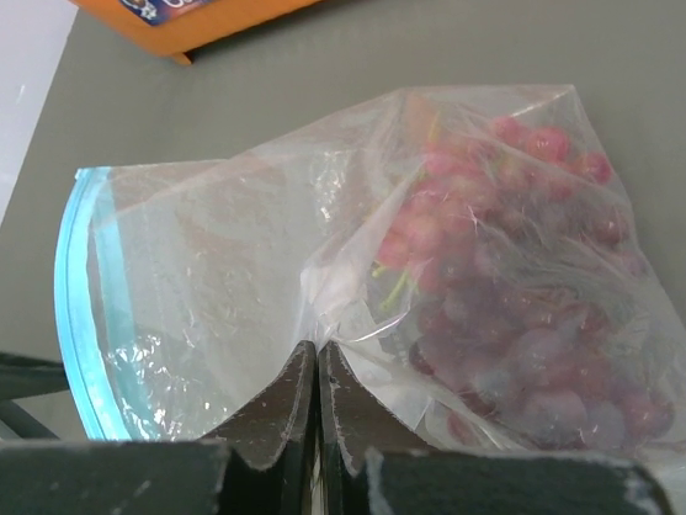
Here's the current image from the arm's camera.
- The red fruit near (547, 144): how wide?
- 2.3 cm
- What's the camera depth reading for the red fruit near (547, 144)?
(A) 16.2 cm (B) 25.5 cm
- B
